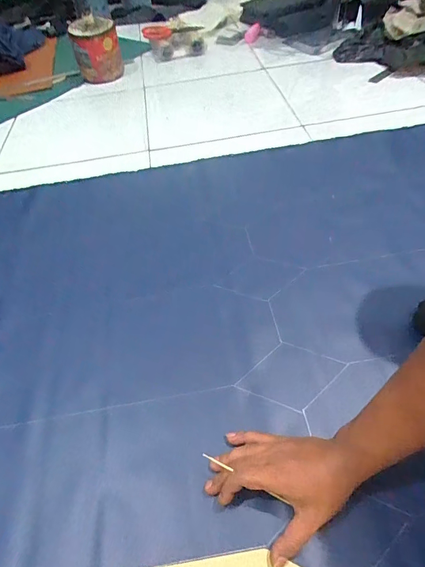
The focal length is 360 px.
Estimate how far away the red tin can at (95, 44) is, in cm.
113.0
